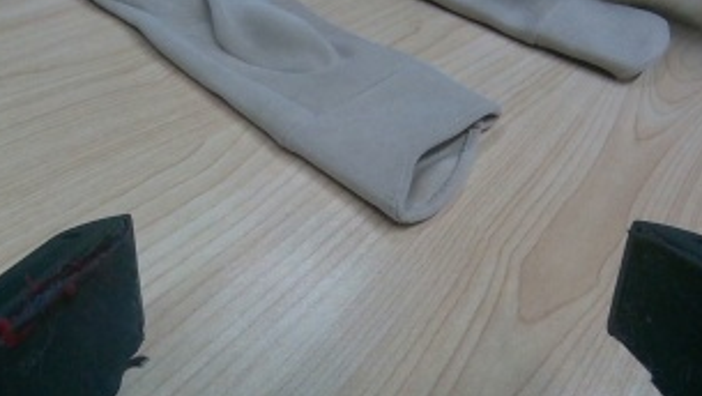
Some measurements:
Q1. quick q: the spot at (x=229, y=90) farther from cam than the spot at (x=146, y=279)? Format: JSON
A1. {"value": true}

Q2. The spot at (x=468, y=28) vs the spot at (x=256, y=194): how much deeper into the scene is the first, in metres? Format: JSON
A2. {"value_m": 0.123}

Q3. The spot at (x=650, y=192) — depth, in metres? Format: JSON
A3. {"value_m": 0.202}

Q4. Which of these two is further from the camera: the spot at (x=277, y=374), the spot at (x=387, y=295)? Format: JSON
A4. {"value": "spot at (x=387, y=295)"}

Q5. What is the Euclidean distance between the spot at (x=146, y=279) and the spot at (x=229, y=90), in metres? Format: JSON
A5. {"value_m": 0.103}

